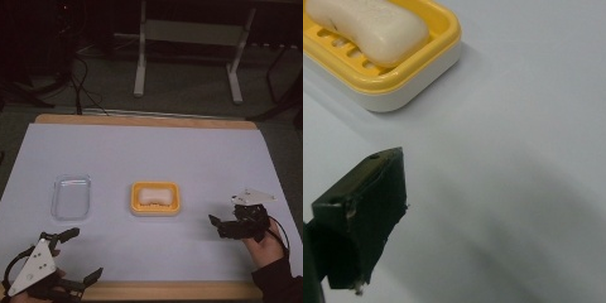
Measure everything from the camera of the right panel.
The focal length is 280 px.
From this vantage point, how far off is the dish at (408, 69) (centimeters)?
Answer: 17.8 centimeters.
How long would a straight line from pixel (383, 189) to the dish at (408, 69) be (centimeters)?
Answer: 12.2 centimeters.
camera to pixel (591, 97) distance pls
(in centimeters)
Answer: 21.3 centimeters.
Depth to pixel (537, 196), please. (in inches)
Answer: 6.8 inches.
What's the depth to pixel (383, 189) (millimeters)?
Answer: 72 millimeters.
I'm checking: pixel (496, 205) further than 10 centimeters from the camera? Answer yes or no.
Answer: Yes.
